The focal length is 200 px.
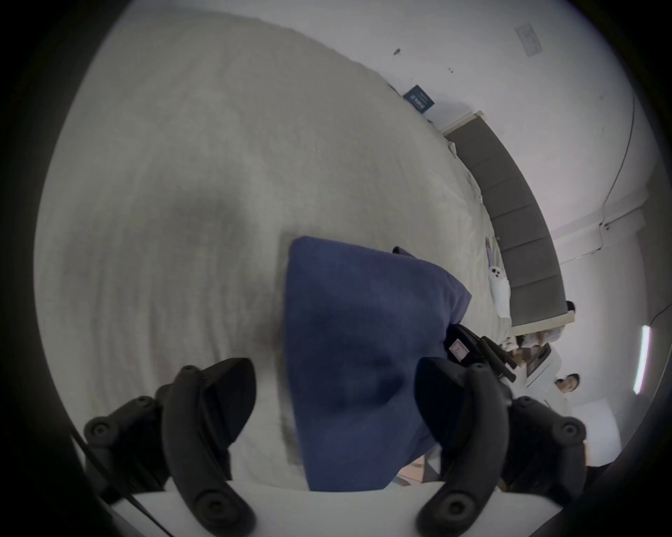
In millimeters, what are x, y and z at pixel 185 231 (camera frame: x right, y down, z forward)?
(-86, -22, 90)

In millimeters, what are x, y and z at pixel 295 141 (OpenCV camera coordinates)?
(-39, -122, 162)

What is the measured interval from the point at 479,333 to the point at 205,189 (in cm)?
54.0

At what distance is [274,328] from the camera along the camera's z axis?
110mm

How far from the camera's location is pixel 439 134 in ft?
2.587

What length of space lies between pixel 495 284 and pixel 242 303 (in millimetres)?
720

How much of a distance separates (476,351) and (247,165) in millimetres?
281

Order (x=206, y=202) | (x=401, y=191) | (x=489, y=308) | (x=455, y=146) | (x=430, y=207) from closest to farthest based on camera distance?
1. (x=206, y=202)
2. (x=401, y=191)
3. (x=430, y=207)
4. (x=489, y=308)
5. (x=455, y=146)

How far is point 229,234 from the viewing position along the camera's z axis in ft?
0.353

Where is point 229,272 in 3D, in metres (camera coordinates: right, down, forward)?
(-0.060, 0.002, 0.102)

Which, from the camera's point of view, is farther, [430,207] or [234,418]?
[430,207]

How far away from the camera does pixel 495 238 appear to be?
67.3cm

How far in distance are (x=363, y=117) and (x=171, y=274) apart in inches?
13.85

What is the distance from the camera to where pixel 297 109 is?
17.7 cm

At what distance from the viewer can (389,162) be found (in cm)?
27.1

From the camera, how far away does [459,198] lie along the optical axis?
19.77 inches

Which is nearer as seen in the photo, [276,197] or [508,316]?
[276,197]

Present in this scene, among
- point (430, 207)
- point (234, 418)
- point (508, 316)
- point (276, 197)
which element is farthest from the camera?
point (508, 316)

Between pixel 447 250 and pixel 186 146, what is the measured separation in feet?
1.270

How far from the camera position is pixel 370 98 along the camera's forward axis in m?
0.346

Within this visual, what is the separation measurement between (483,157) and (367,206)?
102.7cm

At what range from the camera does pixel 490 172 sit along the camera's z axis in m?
0.704

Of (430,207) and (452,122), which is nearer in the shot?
(430,207)
